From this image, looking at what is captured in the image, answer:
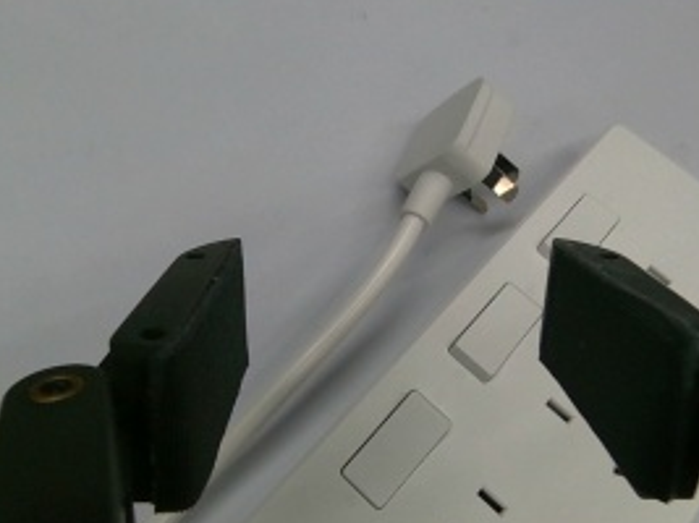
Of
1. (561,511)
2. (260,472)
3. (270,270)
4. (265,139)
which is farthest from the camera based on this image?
(265,139)

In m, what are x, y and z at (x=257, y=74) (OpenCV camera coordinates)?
(-0.035, -0.072, 0.220)

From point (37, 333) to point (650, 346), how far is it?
167 mm

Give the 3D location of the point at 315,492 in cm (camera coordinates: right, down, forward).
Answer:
(-0.8, 5.7, 13.8)

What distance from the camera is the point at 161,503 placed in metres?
0.075

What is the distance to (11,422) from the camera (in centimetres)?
6.5

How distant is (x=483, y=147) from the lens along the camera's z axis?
0.574ft

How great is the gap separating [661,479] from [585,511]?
73mm

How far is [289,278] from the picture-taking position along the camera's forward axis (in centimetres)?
18.7

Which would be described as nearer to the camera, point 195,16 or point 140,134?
point 140,134

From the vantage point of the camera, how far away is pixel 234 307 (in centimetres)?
9.9

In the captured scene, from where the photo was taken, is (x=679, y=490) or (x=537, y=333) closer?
(x=679, y=490)

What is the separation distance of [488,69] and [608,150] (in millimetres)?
65

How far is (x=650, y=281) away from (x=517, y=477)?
0.251 feet

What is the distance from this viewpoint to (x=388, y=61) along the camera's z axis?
227 millimetres

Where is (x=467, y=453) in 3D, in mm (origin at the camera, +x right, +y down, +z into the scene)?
(30, 50, 145)

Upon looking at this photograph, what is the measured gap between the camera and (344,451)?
14.3 centimetres

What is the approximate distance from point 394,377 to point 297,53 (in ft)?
0.454

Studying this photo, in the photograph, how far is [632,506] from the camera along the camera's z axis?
0.143 meters

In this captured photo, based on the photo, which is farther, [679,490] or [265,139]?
[265,139]

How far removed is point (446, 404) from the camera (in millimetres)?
149

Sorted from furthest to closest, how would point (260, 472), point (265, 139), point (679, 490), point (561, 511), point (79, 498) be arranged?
1. point (265, 139)
2. point (260, 472)
3. point (561, 511)
4. point (679, 490)
5. point (79, 498)

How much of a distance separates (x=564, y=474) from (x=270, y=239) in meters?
0.114
